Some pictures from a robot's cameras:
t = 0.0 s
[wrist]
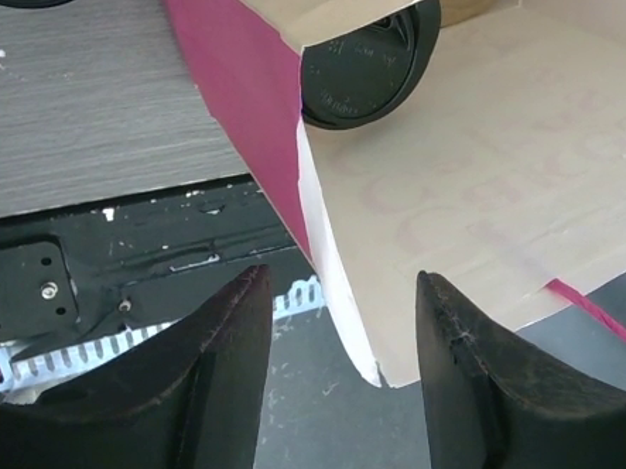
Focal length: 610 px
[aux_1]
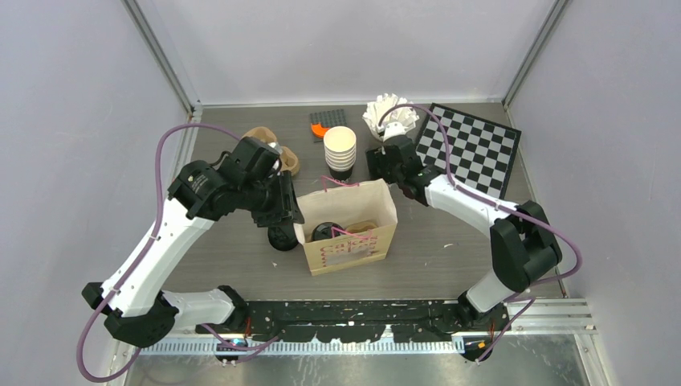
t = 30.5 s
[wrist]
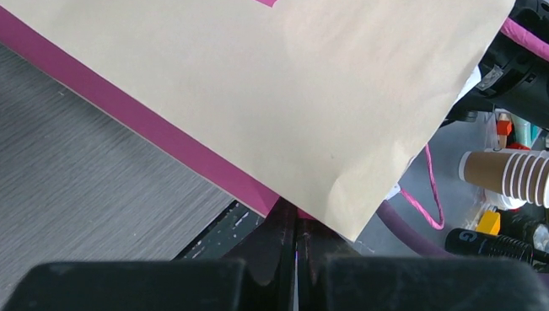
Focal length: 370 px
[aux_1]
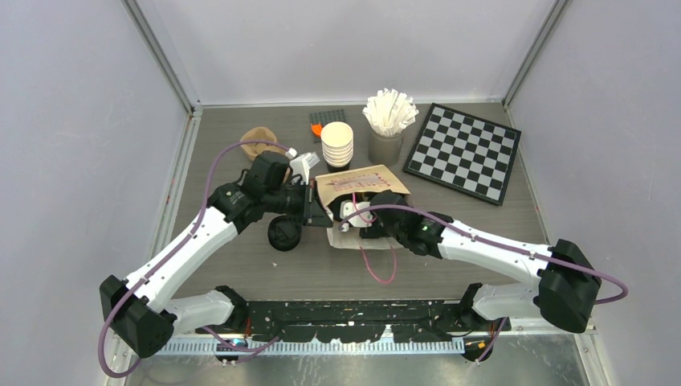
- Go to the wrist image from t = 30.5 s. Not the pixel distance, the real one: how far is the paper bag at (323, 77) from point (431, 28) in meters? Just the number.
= 0.031
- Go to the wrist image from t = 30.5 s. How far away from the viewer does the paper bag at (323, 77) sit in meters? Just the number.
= 0.093
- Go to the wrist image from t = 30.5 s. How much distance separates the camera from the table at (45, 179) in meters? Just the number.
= 0.279
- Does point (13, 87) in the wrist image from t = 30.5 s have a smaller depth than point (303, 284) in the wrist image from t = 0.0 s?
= Yep.
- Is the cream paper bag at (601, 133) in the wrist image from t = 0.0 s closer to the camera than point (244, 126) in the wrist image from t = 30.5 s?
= Nope.
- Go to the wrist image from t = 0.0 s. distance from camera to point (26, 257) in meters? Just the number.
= 0.401
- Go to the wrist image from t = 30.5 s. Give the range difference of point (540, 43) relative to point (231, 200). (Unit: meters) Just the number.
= -0.238
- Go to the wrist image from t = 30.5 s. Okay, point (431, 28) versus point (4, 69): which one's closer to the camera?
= point (431, 28)
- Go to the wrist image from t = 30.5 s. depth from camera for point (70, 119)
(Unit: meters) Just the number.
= 0.282
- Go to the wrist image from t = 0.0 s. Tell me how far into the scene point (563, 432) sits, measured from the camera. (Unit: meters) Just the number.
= 0.047
